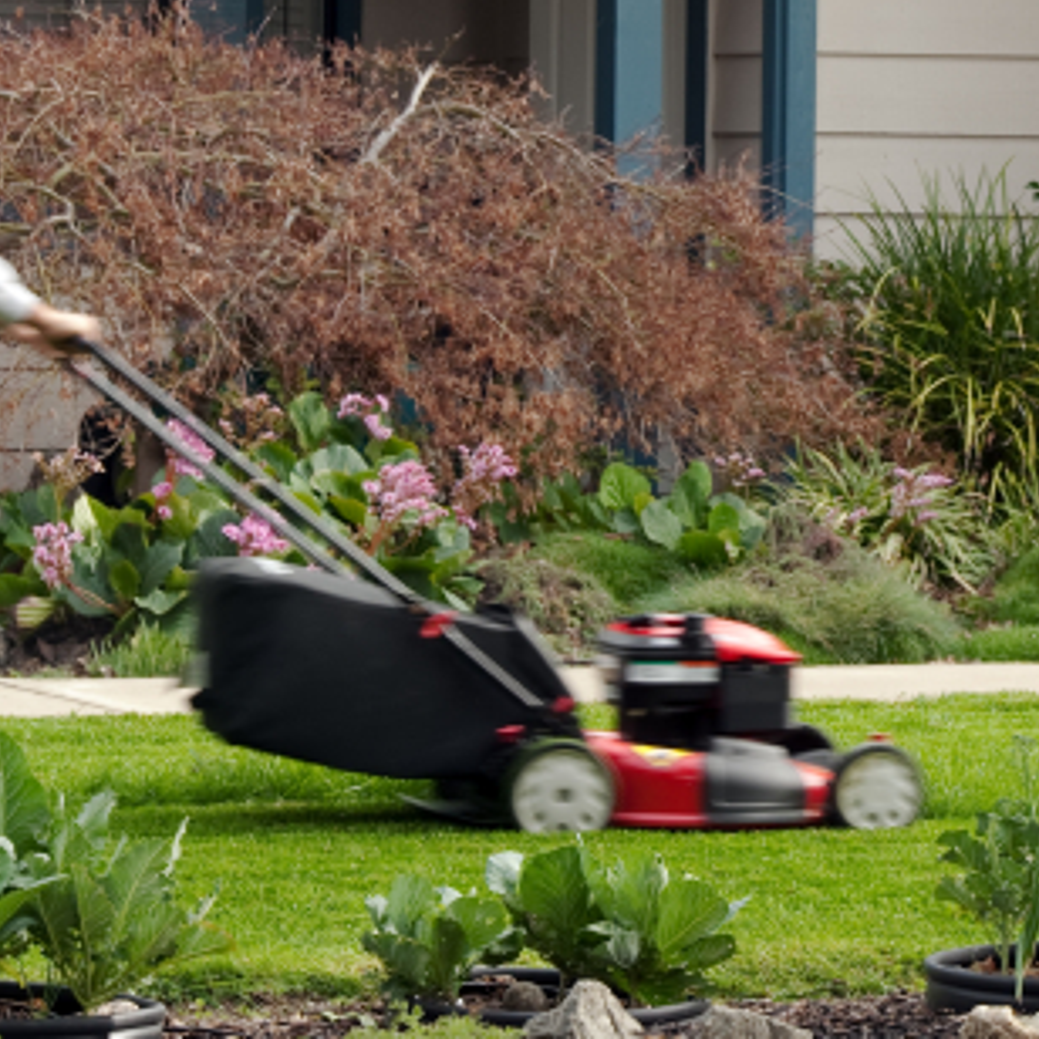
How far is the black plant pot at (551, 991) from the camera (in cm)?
980.5
